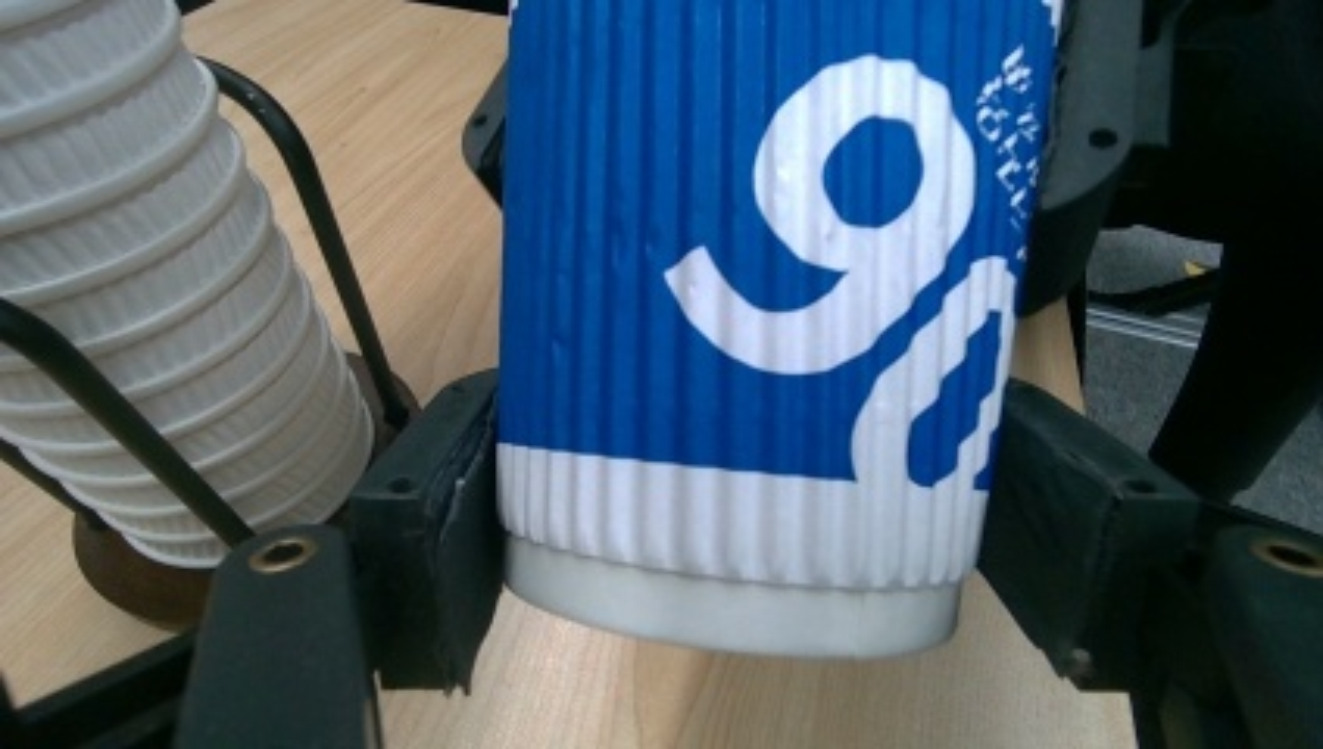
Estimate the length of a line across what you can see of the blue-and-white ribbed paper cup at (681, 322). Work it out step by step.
Actual size ≈ 5.0 cm
Opposite edges: (502, 318), (1011, 330)
Size in the image = √((1011 − 502)² + (330 − 318)²) = 509 px
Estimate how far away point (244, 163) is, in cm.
15.5
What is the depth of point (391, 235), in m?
0.32
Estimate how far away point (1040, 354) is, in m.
0.29
